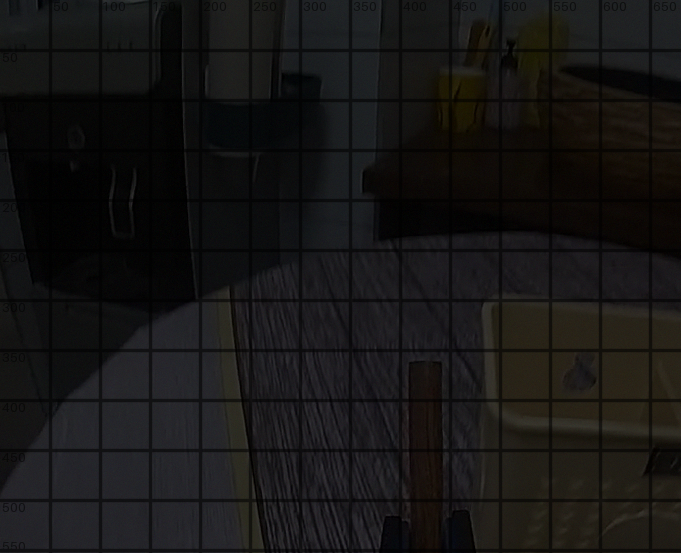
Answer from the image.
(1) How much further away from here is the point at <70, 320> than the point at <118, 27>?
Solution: The point at <70, 320> is 24 cm farther back.
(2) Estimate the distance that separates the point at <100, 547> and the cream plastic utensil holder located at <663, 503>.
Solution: 28 cm
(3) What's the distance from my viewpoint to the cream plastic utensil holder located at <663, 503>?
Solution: Looks like 17 cm.
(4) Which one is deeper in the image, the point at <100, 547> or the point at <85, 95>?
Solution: The point at <85, 95> is the farther one.
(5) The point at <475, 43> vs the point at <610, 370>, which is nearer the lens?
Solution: That's the point at <610, 370>.
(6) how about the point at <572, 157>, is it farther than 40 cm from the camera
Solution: Yep.
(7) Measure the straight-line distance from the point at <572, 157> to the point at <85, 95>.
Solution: That's roughly 65 cm.
